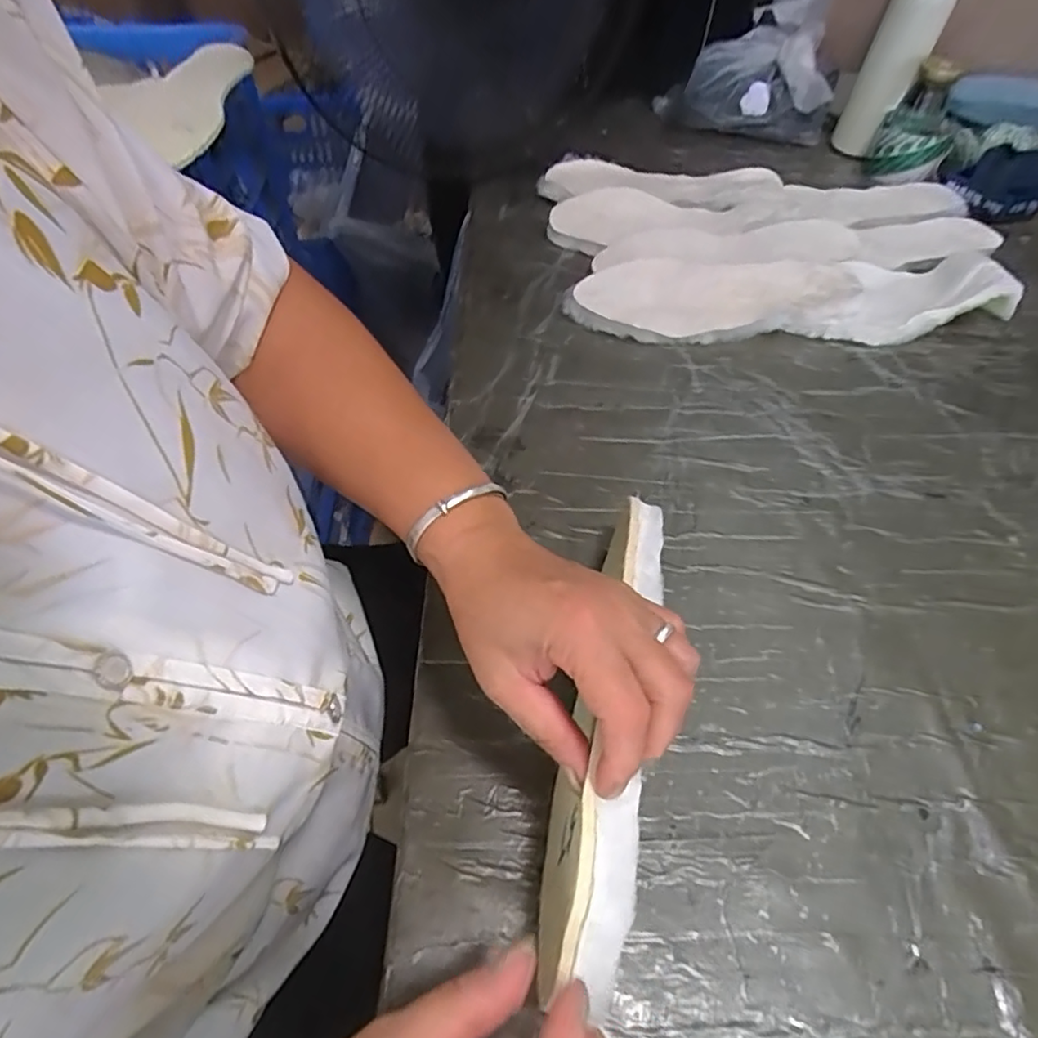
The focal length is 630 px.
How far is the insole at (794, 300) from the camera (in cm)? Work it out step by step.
Opposite edges: (562, 309), (1020, 297)
Real size ≈ 43.0 cm
Size in pixels = √((1020 - 562)² + (309 - 297)²) = 458 px
Distance = focal length · real size / size in pixels = 630 · 43.0 / 458 = 59.1 cm
